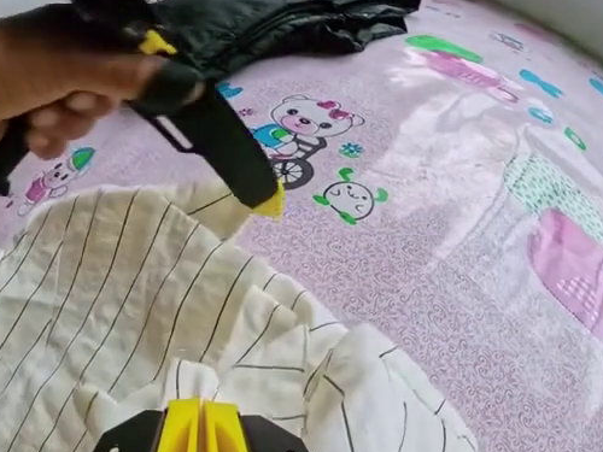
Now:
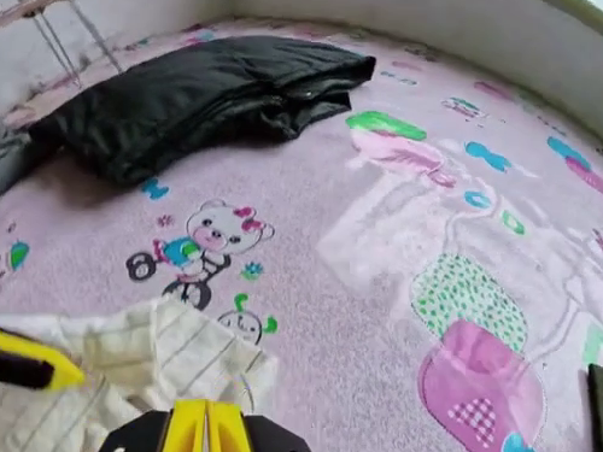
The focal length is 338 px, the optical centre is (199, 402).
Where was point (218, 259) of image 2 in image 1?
[313, 141]
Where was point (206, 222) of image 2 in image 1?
[292, 111]
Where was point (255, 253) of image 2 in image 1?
[349, 137]
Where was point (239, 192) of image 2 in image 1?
[318, 89]
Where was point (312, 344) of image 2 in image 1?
[427, 212]
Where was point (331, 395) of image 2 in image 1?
[455, 258]
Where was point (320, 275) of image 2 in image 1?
[418, 157]
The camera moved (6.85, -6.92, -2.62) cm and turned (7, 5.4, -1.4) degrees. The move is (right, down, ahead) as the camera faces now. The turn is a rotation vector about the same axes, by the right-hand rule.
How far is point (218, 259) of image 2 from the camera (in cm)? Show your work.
Match in image 1: (313, 141)
Lens distortion: too large to triangulate
Estimated depth ≈ 31.6 cm
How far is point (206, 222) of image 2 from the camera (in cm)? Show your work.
Match in image 1: (292, 111)
Lens distortion: too large to triangulate
Estimated depth ≈ 34.0 cm
